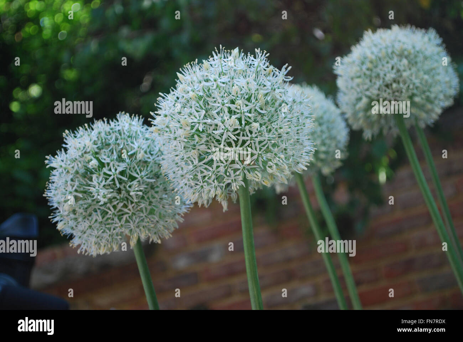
the tall flower stalk near (x=231, y=135) span across: 11 centimetres
further back: the green stem near (x=318, y=238) or the tall flower stalk near (x=231, y=135): the green stem
